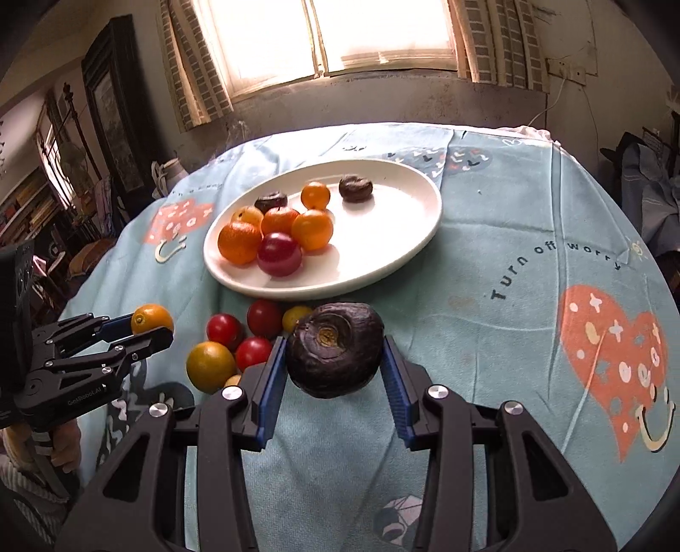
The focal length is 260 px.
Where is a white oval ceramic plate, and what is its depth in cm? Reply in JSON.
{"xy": [378, 234], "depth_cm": 25.5}
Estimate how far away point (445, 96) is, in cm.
77.0
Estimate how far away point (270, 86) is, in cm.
90.6
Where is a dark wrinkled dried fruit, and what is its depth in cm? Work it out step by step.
Pixel: (334, 347)
Opposite edges: (286, 350), (381, 350)
Span in the image = 381 - 286 = 95 px
Real span ≈ 4.1 cm
Distance from the camera = focal length · real span / span in the image = 260 · 4.1 / 95 = 11.2 cm
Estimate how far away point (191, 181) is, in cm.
52.2
